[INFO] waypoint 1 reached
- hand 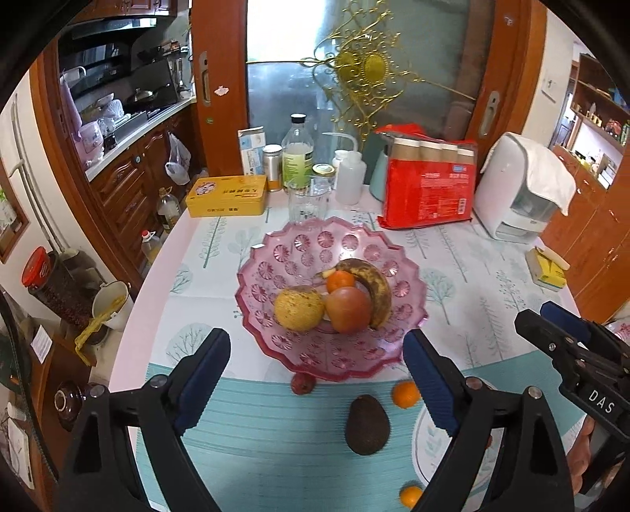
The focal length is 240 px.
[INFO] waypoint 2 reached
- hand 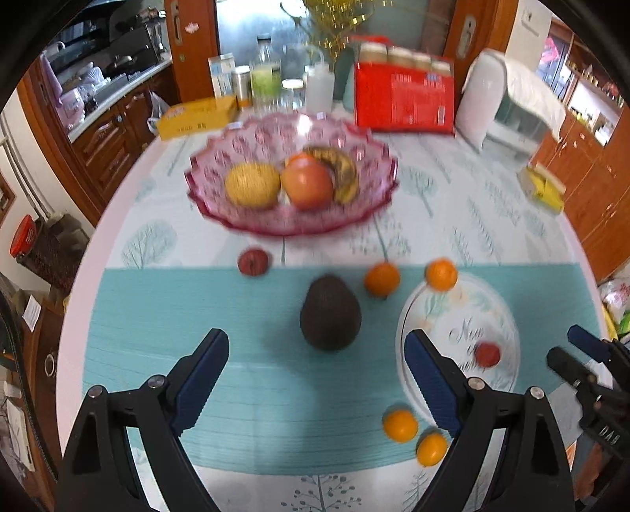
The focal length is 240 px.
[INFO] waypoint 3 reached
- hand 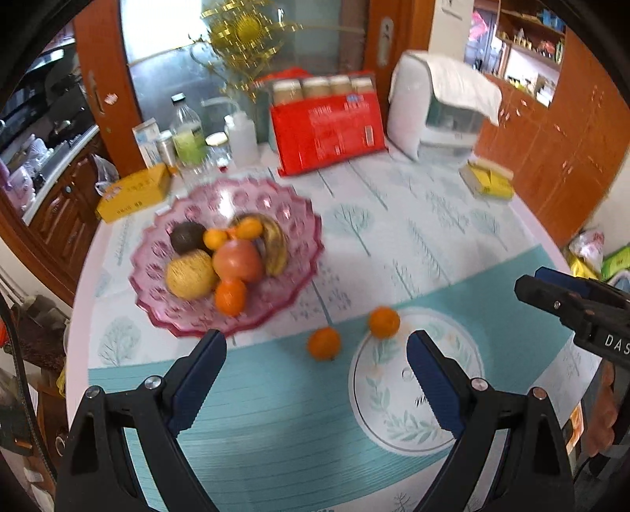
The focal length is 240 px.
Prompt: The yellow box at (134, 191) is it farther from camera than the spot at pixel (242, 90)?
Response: No.

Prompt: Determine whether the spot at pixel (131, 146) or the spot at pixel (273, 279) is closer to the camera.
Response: spot at pixel (273, 279)

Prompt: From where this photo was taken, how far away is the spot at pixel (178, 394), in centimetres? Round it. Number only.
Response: 6

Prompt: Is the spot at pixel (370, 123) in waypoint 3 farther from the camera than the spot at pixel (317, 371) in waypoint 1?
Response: Yes.

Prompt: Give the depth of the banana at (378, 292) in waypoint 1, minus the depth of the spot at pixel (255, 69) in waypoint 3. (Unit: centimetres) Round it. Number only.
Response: -8

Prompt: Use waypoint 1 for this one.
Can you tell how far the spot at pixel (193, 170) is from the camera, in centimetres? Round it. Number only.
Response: 165

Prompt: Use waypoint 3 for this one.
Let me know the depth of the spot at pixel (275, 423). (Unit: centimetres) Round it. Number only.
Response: 24

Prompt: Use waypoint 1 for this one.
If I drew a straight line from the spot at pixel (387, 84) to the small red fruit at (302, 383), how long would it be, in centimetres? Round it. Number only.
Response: 64

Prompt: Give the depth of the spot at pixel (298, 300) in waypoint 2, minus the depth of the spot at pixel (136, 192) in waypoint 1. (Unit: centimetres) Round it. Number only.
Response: -84

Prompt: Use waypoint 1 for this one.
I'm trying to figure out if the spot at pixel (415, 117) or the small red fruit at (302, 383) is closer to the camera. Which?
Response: small red fruit at (302, 383)

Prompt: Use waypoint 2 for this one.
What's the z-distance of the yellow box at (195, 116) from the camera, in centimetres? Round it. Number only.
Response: 41

